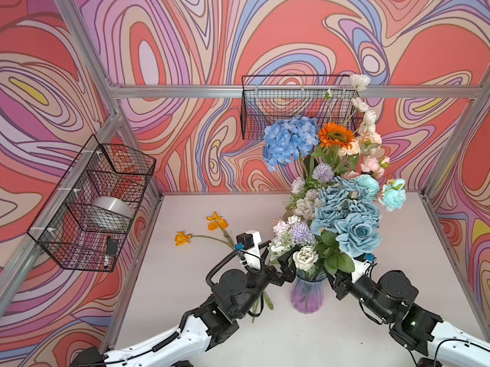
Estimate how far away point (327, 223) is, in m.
0.619
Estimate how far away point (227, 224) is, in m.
1.122
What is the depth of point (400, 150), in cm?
114.0
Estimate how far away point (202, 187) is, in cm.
126.1
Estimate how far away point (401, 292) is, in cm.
55.0
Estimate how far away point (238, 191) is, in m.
1.272
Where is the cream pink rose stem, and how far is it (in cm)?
(370, 143), 85.5 cm
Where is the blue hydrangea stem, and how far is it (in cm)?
(283, 142), 72.6 cm
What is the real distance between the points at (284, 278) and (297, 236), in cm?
10.8
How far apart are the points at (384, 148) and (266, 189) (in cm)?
52.1
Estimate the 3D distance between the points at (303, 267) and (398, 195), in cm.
29.6
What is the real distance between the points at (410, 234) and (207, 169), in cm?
86.3
